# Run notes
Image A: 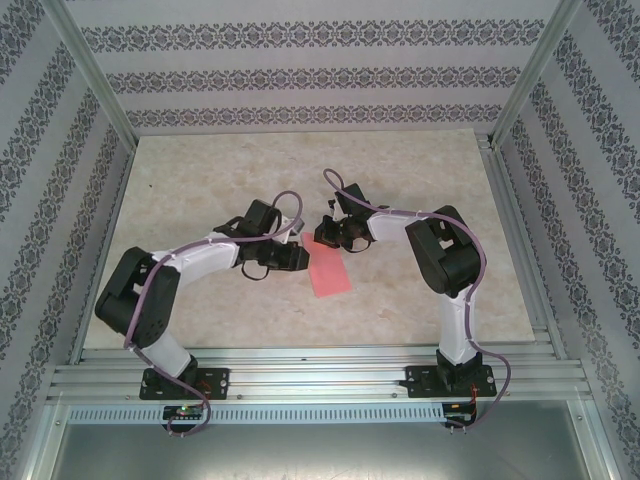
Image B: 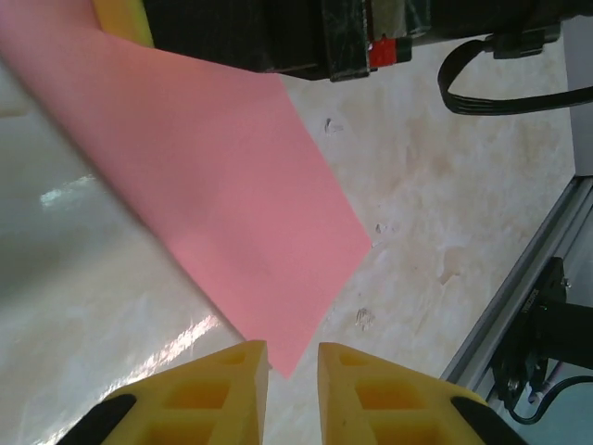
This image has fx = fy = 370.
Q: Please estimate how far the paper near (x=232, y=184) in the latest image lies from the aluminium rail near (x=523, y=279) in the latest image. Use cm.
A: 37 cm
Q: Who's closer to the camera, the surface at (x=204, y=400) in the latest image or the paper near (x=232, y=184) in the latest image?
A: The surface at (x=204, y=400) in the latest image
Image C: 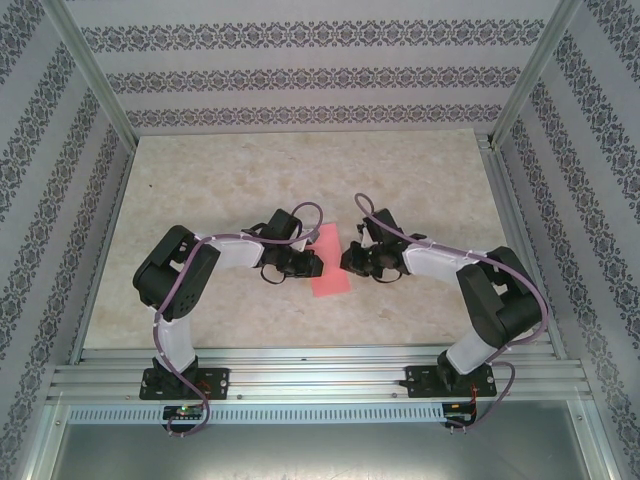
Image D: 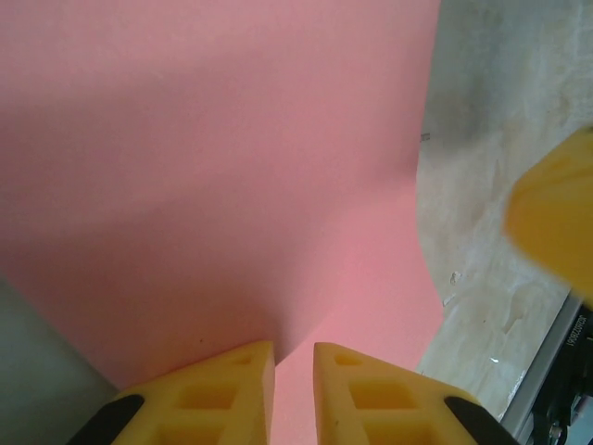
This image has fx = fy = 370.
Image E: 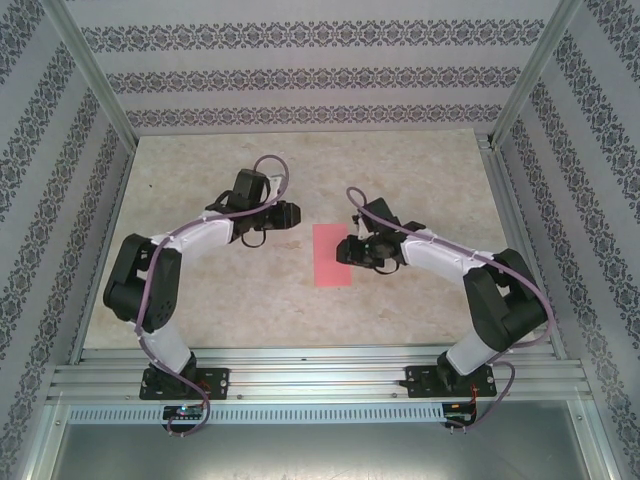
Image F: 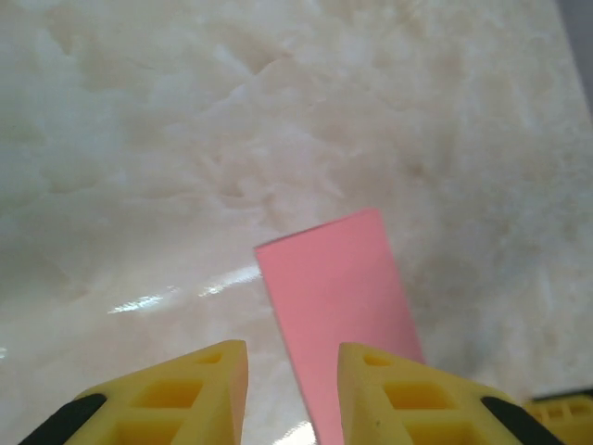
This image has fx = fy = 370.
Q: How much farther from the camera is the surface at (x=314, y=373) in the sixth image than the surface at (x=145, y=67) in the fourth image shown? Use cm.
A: 14 cm
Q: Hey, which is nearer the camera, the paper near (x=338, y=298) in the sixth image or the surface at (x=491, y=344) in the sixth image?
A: The paper near (x=338, y=298) in the sixth image
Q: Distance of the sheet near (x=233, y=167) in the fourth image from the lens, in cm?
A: 8 cm
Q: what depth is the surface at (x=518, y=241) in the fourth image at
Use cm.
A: 7 cm
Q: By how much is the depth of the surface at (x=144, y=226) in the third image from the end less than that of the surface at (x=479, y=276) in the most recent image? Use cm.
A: 22 cm
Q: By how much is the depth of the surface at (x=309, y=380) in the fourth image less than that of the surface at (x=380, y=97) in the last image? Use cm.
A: 16 cm
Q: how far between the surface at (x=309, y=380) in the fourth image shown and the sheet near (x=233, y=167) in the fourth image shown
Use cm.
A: 7 cm
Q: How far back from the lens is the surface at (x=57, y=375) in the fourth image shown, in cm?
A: 6 cm
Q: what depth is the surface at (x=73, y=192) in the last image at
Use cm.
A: 15 cm
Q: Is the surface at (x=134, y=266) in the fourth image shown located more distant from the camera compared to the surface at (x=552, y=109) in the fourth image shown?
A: No
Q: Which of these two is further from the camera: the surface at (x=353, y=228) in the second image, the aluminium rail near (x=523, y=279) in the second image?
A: The aluminium rail near (x=523, y=279) in the second image
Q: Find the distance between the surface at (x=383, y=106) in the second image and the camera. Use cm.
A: 23 cm
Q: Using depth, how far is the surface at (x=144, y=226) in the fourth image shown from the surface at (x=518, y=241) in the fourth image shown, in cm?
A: 7 cm
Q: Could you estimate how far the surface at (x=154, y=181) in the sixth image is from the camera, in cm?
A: 17 cm
